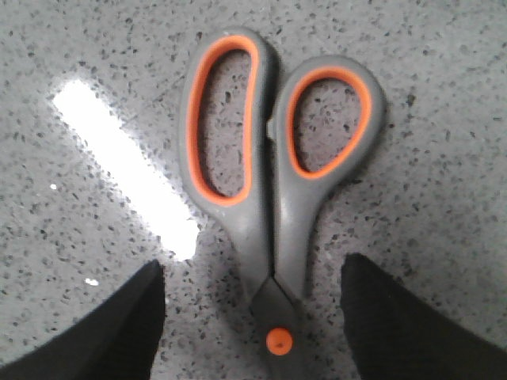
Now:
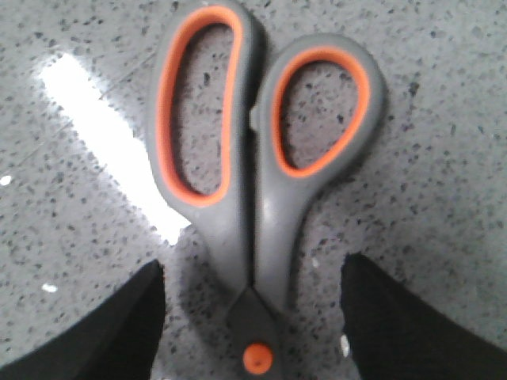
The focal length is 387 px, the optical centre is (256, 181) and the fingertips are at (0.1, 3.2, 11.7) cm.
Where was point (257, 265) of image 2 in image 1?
[277, 257]
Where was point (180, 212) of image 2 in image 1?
[207, 212]
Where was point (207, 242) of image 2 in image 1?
[232, 238]
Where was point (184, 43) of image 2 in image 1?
[208, 67]
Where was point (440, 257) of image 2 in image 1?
[441, 249]
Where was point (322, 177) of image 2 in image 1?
[332, 179]
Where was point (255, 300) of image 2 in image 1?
[276, 289]
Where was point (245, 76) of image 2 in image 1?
[262, 93]
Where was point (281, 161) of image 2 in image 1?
[295, 165]
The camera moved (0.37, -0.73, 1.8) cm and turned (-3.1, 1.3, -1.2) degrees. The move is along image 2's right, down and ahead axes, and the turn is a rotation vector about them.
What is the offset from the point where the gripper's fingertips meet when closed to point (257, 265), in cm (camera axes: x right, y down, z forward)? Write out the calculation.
Match in image 1: (277, 257)
Lens distortion: small
Without the rotation = (277, 257) rotated by (3.1, -1.3, 1.2) degrees = (267, 236)
Disparity in y = 236 - 265 = -29 px
Pixels from centre = 236 - 181 = 55 px
Depth = (focal length · move down - pixels from centre · move ahead) / disparity = (387 · (-0.73) - 55 · 1.8) / (-29) = (-282.51 - 99) / (-29) = -381.51 / (-29) = 13.2 cm
Right of the camera = (x - centre x) · depth / focal length = (257 - 256) · 13.2 / 387 = 0.0 cm
Down from the camera = (y - centre y) · depth / focal length = (265 - 181) · 13.2 / 387 = 2.9 cm
Offset = (right, down, depth) - fingertips = (0.0, 2.9, 13.2) - (0.1, 3.2, 11.7) = (-0.1, -0.3, 1.5) cm
Between the fingers? no
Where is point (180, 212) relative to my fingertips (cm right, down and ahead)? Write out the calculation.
Match in image 1: (207, 212)
Lens distortion: small
Without the rotation = (207, 212) rotated by (3.1, -1.3, 1.2) degrees = (198, 190)
Disparity in y = 190 - 212 = -22 px
Pixels from centre = 190 - 181 = 9 px
Depth = (focal length · move down - pixels from centre · move ahead) / disparity = (387 · (-0.73) - 9 · 1.8) / (-22) = (-282.51 - 16.2) / (-22) = -298.71 / (-22) = 13.6 cm
Right of the camera = (x - centre x) · depth / focal length = (180 - 256) · 13.6 / 387 = -2.7 cm
Down from the camera = (y - centre y) · depth / focal length = (212 - 181) · 13.6 / 387 = 1.1 cm
Offset = (right, down, depth) - fingertips = (-2.7, 1.1, 13.6) - (0.1, 3.2, 11.7) = (-2.8, -2.1, 1.9) cm
Between the fingers? no
